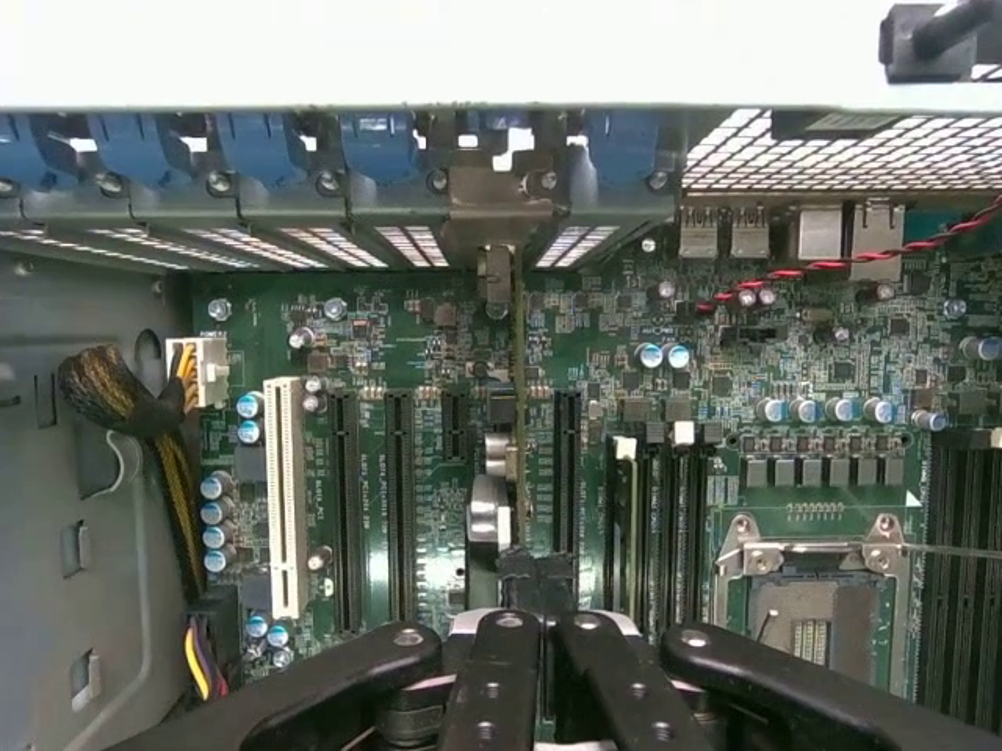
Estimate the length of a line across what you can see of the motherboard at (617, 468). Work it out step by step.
True size ≈ 27.3 cm
Endpoints: (205, 470), (933, 467)
Size in the image = sqrt((933 - 205)^2 + (470 - 467)^2) = 728 px
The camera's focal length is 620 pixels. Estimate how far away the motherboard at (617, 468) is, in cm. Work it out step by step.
Depth = focal length * true size / size in the image = 620 * 27.3 / 728 = 23.2 cm
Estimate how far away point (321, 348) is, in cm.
22.3
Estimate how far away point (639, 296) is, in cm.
22.4
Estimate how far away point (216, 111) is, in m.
0.075
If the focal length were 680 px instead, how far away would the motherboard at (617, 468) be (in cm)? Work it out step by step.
Depth = focal length * true size / size in the image = 680 * 27.3 / 728 = 25.5 cm
